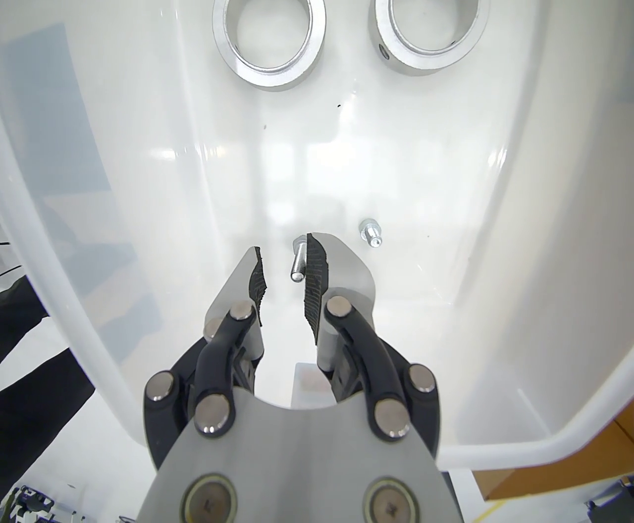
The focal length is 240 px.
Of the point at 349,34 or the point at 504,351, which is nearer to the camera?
the point at 349,34

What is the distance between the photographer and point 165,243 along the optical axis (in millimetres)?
167

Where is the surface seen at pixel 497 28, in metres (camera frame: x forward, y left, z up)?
(0.098, -0.091, 0.106)

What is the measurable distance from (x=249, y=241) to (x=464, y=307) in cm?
16.8

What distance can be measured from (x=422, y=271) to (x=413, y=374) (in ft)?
0.36

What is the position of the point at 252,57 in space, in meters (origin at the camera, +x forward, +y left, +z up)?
(0.113, 0.026, 0.096)

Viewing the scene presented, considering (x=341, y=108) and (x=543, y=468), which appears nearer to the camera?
(x=341, y=108)

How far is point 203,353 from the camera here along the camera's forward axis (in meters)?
0.07

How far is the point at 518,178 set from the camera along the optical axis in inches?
5.09

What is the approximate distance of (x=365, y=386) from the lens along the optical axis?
0.212ft

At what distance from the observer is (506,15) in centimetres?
9.5

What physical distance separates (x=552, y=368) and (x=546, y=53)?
18.3 cm

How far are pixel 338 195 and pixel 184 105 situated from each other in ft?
0.32

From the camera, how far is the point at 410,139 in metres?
0.12

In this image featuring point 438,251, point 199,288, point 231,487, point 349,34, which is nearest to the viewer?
point 231,487

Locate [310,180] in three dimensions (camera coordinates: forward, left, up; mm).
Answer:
(140, -2, 43)

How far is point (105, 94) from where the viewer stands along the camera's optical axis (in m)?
0.12

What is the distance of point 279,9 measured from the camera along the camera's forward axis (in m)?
0.10

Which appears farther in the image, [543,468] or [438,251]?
[543,468]

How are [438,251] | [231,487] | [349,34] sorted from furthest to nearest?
[438,251] → [349,34] → [231,487]

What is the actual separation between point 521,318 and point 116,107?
0.30 meters

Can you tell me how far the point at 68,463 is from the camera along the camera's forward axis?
1953mm

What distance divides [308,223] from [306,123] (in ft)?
0.19
